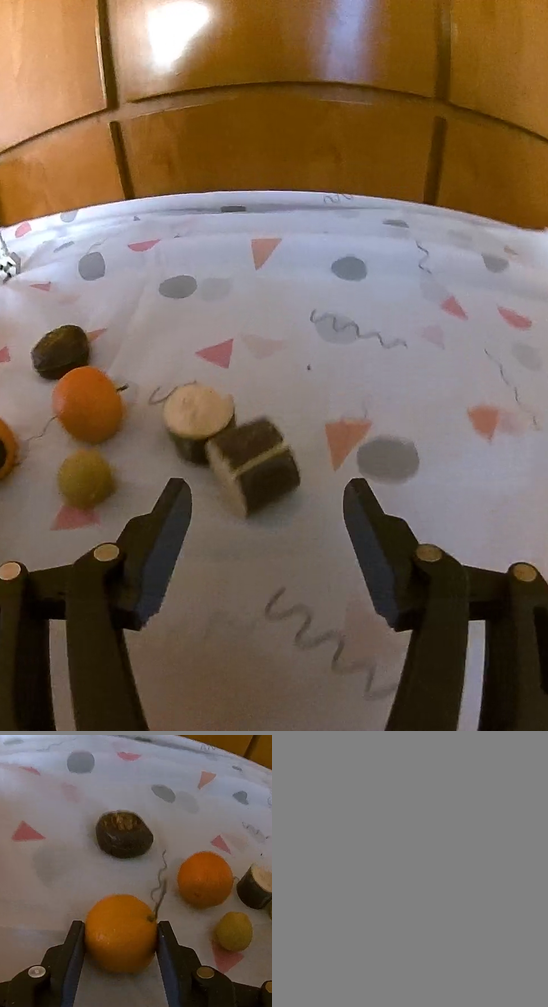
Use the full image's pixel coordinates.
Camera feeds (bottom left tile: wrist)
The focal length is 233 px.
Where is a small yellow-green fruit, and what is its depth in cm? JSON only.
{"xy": [234, 931], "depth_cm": 12.8}
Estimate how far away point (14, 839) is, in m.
0.160
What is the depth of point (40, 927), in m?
0.122
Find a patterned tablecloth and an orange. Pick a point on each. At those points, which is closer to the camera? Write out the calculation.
Patterned tablecloth: at (53, 815), depth ≈ 18.8 cm
Orange: at (121, 933), depth ≈ 10.2 cm
Comparison: 10.2 < 18.8
Closer to the camera: orange
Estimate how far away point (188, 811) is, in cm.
24.6
